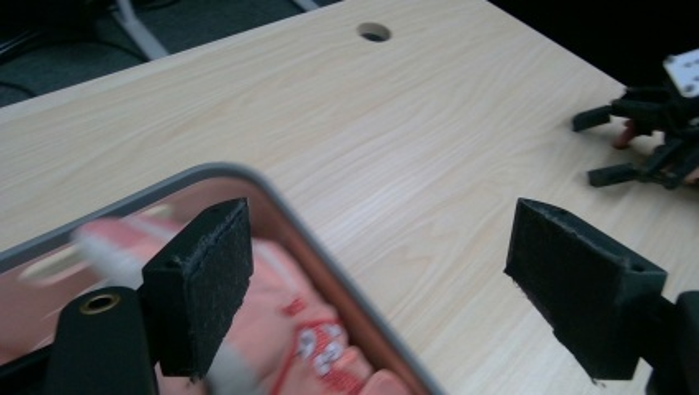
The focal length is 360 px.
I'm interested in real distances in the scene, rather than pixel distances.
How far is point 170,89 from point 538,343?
1.407 ft

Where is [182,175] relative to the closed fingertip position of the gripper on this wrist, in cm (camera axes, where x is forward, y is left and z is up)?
(10.3, 11.1, 2.1)

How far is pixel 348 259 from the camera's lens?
30.6 centimetres

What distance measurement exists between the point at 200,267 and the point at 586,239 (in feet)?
0.26

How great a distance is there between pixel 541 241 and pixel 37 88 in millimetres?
1539

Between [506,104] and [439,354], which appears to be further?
[506,104]

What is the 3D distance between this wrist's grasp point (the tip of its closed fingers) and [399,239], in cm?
21.5

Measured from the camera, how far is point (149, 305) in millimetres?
66

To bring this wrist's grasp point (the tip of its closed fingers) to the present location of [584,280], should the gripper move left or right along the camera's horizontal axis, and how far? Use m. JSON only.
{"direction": "right", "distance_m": 0.039}

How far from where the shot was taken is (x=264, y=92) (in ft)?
1.31

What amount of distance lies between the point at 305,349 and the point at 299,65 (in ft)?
1.16

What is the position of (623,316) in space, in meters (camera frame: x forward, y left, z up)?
(0.067, -0.052, -0.023)

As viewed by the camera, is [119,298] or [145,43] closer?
[119,298]

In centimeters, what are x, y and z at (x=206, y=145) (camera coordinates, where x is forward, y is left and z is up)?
(34.9, 14.0, 5.1)

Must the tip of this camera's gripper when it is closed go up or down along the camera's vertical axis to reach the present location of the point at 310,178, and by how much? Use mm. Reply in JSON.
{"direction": "up", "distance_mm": 26}

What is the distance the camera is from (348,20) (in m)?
0.51

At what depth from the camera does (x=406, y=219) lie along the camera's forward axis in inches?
13.24

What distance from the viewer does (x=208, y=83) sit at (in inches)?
15.57

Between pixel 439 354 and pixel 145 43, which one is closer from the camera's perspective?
pixel 439 354

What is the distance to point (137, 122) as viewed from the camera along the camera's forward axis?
35.2cm

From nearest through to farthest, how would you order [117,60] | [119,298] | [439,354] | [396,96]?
[119,298] < [439,354] < [396,96] < [117,60]

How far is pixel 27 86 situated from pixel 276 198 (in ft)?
4.60

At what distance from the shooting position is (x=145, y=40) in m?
1.32

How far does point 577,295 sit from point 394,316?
22.2 cm

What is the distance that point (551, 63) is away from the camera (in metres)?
0.53

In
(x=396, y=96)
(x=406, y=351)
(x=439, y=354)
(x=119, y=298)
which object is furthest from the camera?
(x=396, y=96)

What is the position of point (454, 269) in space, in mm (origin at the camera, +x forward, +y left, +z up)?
(315, -92, -63)
